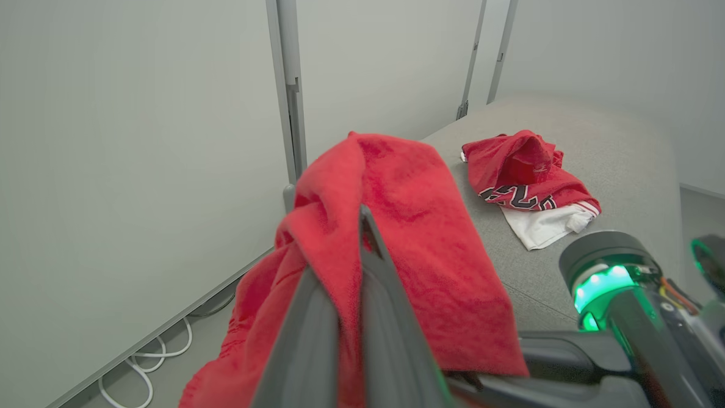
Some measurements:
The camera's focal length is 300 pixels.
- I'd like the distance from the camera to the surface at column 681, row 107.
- about 97.2 cm
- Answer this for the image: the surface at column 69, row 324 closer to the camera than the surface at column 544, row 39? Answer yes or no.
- yes
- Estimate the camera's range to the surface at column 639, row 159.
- about 65.2 cm
